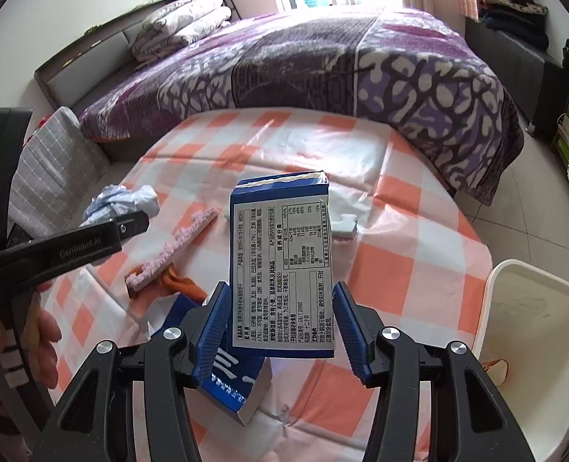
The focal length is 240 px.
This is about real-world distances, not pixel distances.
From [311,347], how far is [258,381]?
0.255 feet

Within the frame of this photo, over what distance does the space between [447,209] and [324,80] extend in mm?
291

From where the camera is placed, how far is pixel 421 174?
10.55 inches

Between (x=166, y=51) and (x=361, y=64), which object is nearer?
(x=361, y=64)

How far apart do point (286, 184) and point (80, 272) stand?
1.327 feet

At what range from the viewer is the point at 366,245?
0.21m

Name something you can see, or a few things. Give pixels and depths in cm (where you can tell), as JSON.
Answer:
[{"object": "orange scrap", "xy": [179, 281], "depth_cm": 22.9}, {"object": "blue carton", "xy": [280, 270], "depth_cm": 11.3}, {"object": "pink foam strip", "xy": [174, 247], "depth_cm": 25.0}, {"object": "white bin", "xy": [532, 324]}, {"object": "flattened blue box", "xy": [228, 387], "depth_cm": 14.6}]

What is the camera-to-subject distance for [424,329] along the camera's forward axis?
0.16 meters

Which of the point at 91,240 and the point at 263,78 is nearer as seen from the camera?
the point at 91,240

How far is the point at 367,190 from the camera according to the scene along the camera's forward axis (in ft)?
0.84

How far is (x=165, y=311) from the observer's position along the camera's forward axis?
0.706 feet

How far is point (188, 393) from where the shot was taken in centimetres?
17.4

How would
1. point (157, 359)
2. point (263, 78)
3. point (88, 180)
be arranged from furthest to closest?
point (88, 180)
point (263, 78)
point (157, 359)

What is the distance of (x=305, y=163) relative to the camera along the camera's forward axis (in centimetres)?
29.1

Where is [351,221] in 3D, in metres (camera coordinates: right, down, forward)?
(0.060, -0.009, 0.211)

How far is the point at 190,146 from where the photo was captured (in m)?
0.39

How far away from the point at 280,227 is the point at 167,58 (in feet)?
5.05

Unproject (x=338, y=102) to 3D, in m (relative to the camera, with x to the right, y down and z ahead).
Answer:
(0.093, -0.222, 0.368)
